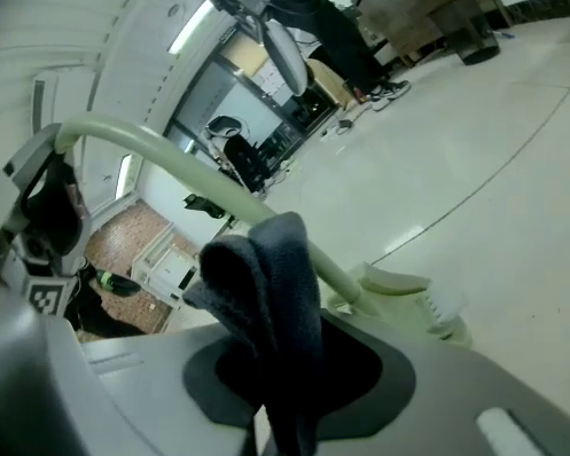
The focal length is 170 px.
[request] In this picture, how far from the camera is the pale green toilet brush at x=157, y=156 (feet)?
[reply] 0.3
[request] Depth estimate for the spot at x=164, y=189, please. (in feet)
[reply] 12.5
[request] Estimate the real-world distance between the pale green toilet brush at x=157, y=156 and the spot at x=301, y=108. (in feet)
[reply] 11.4
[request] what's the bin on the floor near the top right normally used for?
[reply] It's used for collecting rubbish.
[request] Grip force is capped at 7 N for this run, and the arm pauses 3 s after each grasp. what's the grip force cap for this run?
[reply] 7 N
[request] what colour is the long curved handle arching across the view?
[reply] The curved handle is pale green.
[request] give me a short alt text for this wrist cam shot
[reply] Cloth at a robot gripper in a bright indoor room
